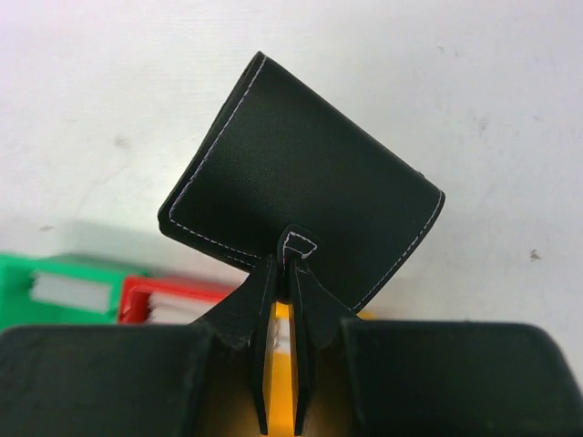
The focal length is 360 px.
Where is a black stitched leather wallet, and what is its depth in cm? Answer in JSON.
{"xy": [284, 177], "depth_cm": 13.7}
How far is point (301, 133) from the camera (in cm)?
13.5
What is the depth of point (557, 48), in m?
0.361
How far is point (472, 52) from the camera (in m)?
0.366
